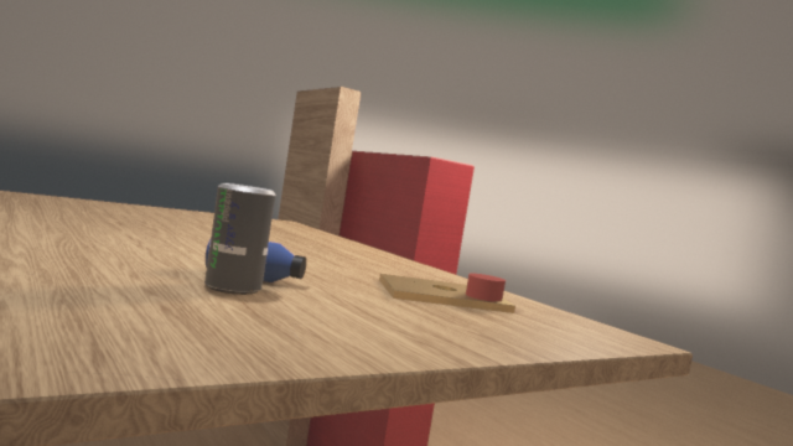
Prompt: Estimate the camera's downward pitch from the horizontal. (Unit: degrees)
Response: 3

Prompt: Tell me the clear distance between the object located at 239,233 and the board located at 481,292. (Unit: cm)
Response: 18.2

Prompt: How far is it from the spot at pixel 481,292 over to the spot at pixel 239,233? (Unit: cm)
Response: 35.2

